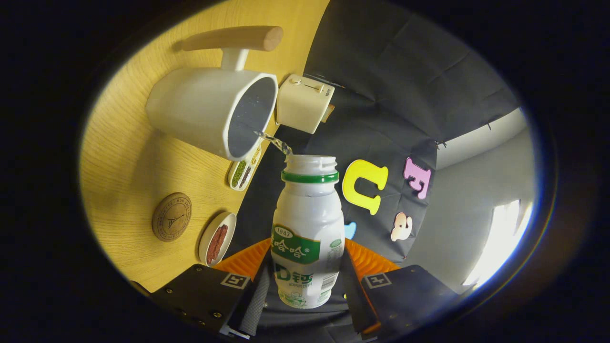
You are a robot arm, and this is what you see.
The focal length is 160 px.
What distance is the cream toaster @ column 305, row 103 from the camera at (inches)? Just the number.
16

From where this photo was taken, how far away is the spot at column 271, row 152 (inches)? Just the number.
28

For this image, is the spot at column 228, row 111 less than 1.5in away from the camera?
No

